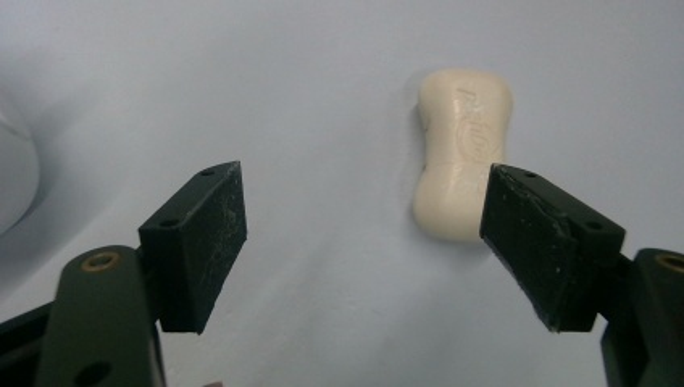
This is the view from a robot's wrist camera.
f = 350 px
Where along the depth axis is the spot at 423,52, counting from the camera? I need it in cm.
21.8 cm
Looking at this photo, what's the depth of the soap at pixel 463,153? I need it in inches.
6.7 in
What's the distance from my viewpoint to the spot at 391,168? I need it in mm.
199 mm
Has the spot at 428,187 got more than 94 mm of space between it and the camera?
Yep
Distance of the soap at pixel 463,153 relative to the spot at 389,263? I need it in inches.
2.7 in
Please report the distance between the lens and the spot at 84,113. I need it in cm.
19.9 cm
